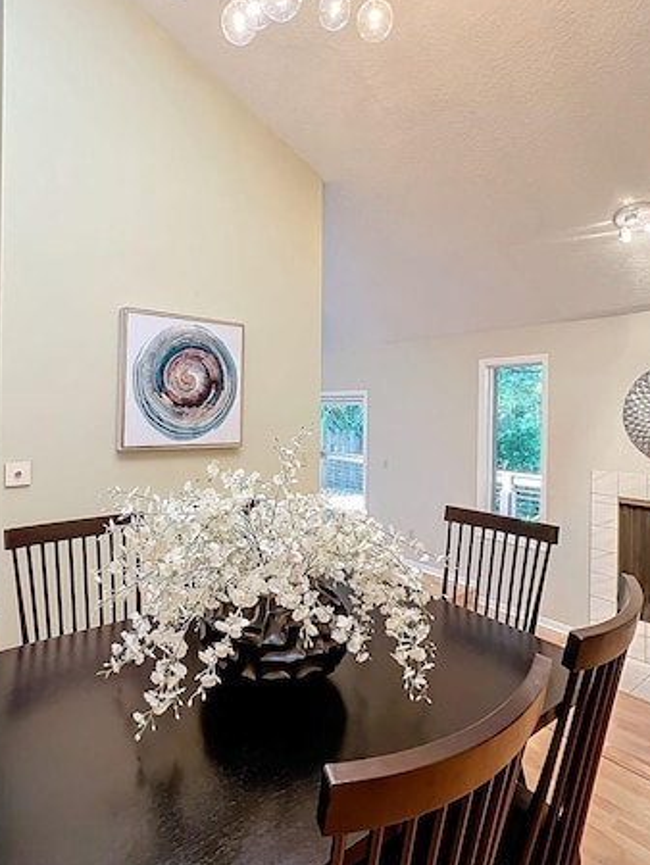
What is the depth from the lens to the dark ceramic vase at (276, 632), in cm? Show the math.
Edges: (233, 648), (346, 648)
Physical size parallel to the image plane ~ 25.1 cm
Size in the image = 346 - 233 = 113 px
Focal length ~ 570 px
Depth = focal length * physical size / size in the image = 570 * 25.1 / 113 = 126.6 cm
